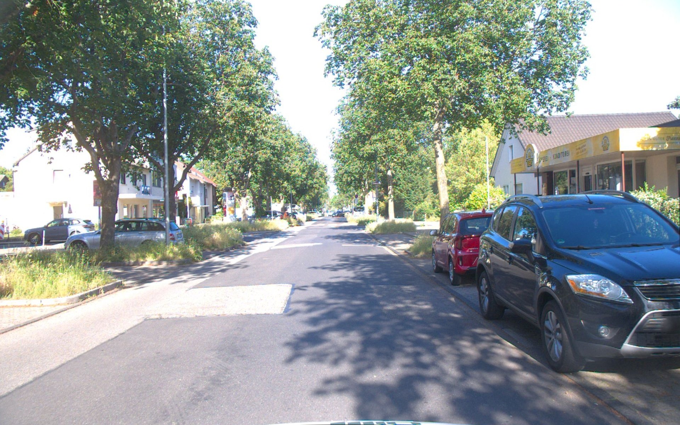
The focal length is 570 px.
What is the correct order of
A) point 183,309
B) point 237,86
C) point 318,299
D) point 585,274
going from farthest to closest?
point 237,86 → point 318,299 → point 183,309 → point 585,274

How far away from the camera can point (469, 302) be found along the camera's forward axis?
379 inches

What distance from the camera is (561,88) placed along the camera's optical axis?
19419 mm

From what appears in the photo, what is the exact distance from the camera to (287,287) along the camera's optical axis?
11505 mm

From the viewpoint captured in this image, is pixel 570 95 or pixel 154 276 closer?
pixel 154 276

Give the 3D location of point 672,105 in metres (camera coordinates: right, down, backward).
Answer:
(9.74, -2.93, -17.03)

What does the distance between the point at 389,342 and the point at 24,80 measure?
1165cm

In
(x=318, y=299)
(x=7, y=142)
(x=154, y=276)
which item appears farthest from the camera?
(x=7, y=142)

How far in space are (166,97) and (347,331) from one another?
594 inches

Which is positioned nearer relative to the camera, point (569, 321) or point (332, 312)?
point (569, 321)

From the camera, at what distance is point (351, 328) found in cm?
747

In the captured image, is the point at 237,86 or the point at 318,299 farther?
the point at 237,86

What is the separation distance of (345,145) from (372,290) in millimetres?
28344

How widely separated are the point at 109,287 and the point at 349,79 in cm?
925

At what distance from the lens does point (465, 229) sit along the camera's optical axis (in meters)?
11.9

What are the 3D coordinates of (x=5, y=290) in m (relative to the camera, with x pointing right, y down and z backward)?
(-6.65, 1.53, -11.19)

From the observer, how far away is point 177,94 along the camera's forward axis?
24.4 metres

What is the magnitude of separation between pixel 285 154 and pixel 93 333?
4951 cm

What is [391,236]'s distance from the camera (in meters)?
32.7

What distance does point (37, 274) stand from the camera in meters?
11.7

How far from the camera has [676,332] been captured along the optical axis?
473 centimetres

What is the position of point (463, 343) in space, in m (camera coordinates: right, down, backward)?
(1.39, 1.51, -6.74)

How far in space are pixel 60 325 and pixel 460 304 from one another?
6235mm
